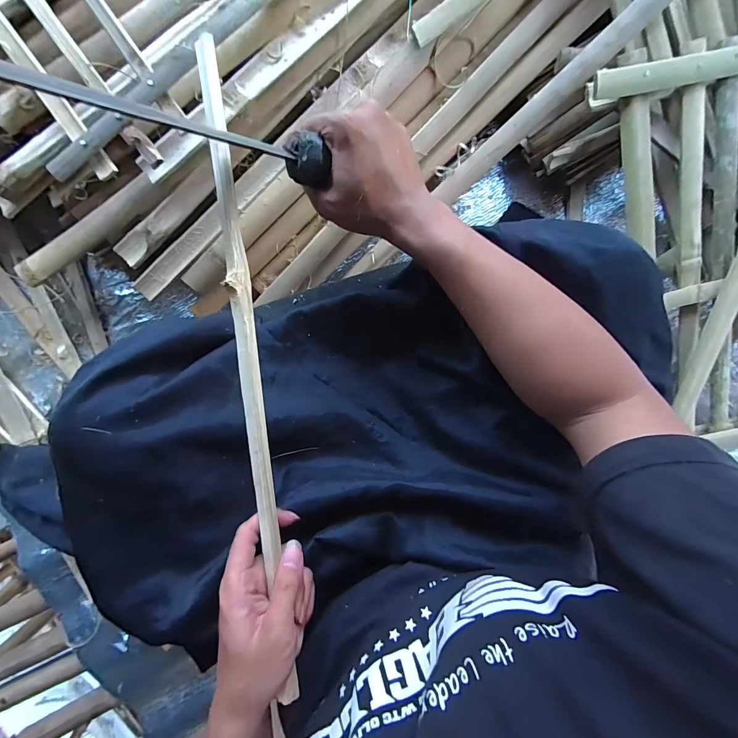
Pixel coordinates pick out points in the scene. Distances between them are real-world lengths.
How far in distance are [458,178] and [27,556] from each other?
2.918 feet

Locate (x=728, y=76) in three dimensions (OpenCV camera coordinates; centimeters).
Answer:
(39.1, -31.8, 37.5)

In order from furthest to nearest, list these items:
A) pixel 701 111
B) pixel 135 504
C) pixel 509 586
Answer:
pixel 701 111, pixel 135 504, pixel 509 586

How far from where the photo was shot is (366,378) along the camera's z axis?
389 mm

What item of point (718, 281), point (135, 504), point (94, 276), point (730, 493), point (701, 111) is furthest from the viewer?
point (94, 276)

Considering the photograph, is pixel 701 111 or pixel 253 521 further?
pixel 701 111

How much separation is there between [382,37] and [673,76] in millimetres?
322

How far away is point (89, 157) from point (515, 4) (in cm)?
51.0

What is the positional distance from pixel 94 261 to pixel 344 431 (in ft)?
1.569

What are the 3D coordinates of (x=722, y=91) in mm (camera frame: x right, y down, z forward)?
(395, -310, 386)

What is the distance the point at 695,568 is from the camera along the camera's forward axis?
6.84 inches

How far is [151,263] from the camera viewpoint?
452 mm

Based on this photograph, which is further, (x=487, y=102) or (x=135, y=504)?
(x=487, y=102)

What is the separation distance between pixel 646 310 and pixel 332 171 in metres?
0.307

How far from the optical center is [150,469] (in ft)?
1.089

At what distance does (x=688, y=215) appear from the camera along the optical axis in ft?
1.370

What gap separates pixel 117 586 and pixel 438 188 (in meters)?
0.588

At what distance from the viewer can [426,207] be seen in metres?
0.282

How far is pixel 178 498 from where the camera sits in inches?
13.55

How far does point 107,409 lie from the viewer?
32.7 cm

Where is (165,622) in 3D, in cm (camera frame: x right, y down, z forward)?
(-19.8, 24.6, 33.5)

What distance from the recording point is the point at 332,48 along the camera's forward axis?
1.282ft

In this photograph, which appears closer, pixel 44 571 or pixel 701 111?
pixel 701 111
